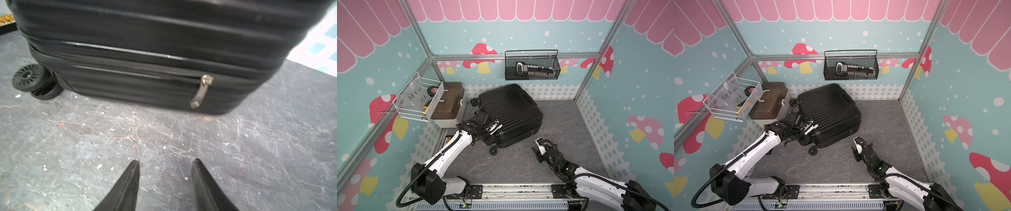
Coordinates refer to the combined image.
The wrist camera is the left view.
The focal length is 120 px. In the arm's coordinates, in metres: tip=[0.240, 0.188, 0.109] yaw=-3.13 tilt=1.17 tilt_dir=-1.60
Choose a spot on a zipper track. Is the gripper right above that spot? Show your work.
Zipper track: at (127, 67)
Where the gripper would land: (160, 187)
Offset right in the picture ≈ -0.050 m
Offset up in the picture ≈ 0.100 m
Picture right, in the arm's axes = (cos(yaw), sin(yaw)) = (cos(-3.13), sin(-3.13)) = (-1.000, -0.012)
Picture up, in the arm's axes = (-sin(yaw), cos(yaw)) = (0.012, -1.000)
Move = offset right × picture right + offset up × picture up = -0.050 × (-1.000, -0.012) + 0.100 × (0.012, -1.000) = (0.051, -0.099) m
New position = tip + move = (0.240, 0.188) + (0.051, -0.099) = (0.291, 0.089) m
Distance to move = √(0.051² + (-0.099)²) = 0.111 m
Lined up (within 0.02 m)? 0.111 ≥ 0.02, so no
